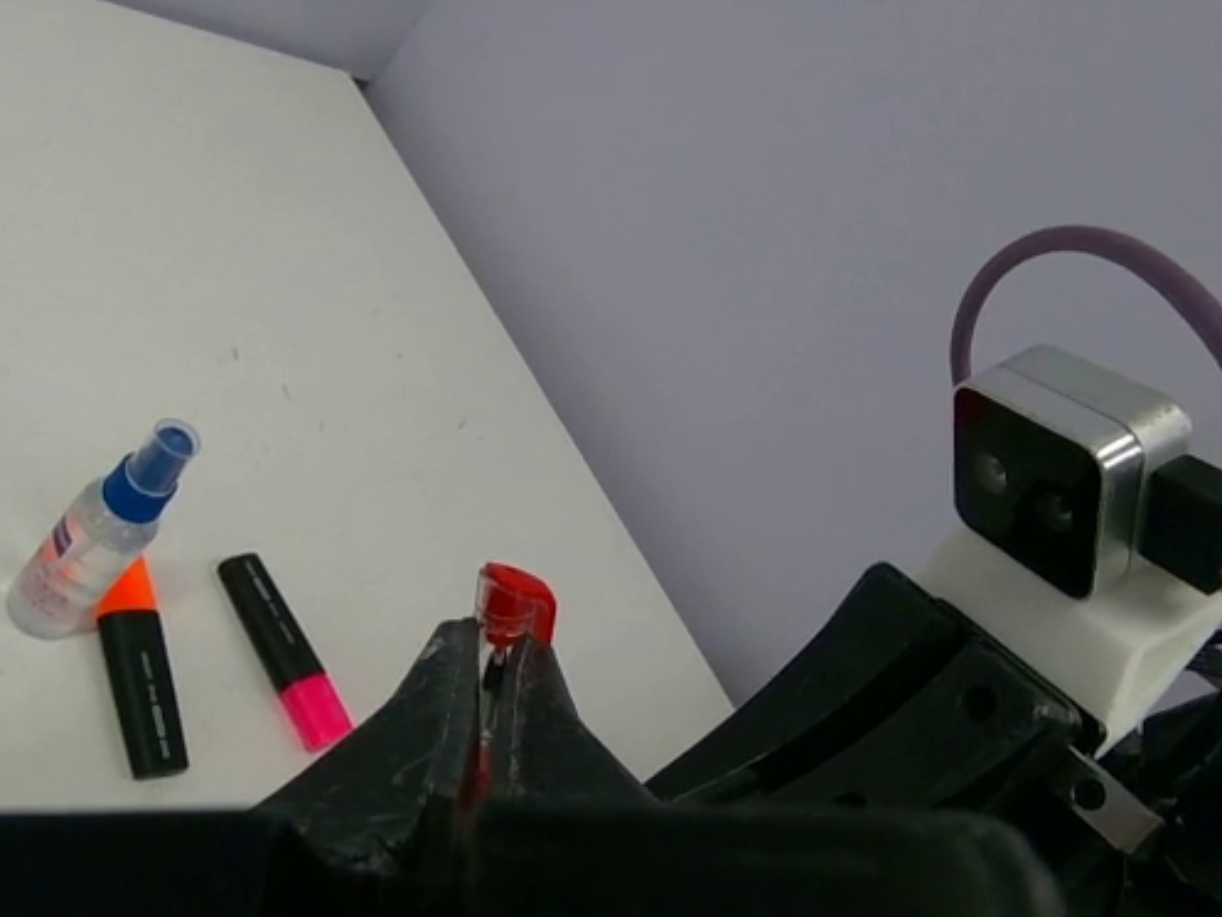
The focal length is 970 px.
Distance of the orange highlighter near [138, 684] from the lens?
about 40.7 cm
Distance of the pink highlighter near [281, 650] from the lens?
about 46.7 cm
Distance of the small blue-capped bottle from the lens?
about 35.6 cm
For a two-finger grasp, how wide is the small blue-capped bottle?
about 3.2 cm
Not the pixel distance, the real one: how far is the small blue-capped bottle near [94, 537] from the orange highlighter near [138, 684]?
about 8.0 cm
